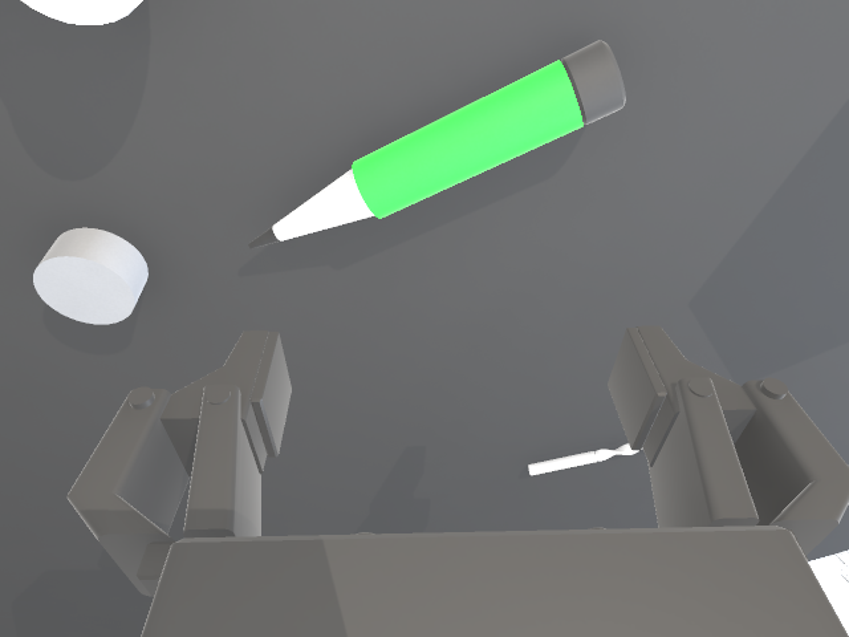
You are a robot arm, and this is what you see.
Measured at the fingertips, my distance to the marker at x=464, y=143 is six centimetres.
In this image, the cap at x=92, y=276 sits on the gripper's left.
The gripper's remaining advance to be level with the cap at x=92, y=276 is five centimetres.
I need to move sideways to line up with the drill bit at x=577, y=459, and the move is seven centimetres right.
The off-center distance of pixel x=329, y=522 from the gripper centerline is six centimetres left.
The forward offset of pixel x=636, y=522 from the gripper's fingertips along the gripper's pointing direction is eight centimetres.
Distance from the claw tips to pixel x=5, y=515 is estimated at thirty-one centimetres.
